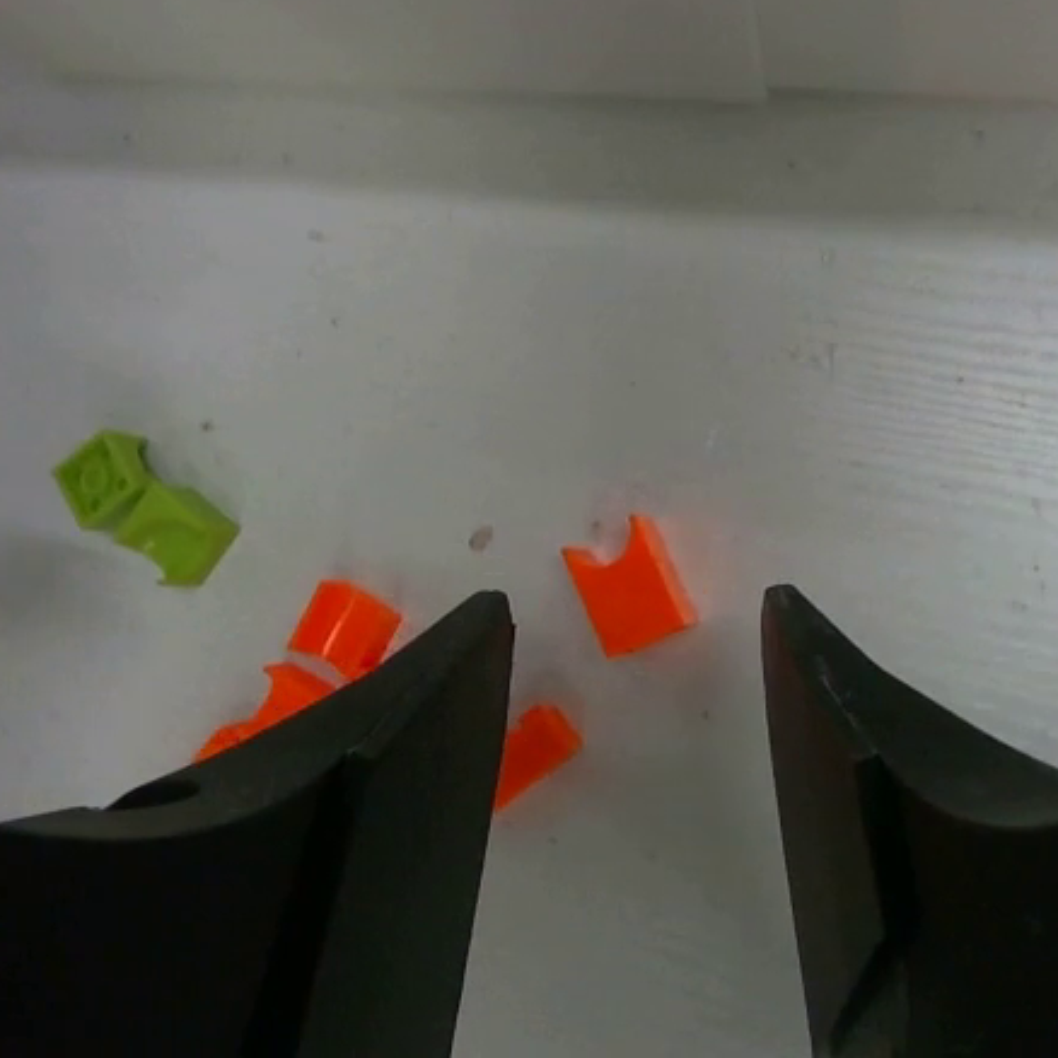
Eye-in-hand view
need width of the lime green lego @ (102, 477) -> approx. 0.8 in
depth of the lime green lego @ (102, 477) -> approx. 7.9 in
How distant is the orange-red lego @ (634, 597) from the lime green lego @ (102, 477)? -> approx. 4.6 in
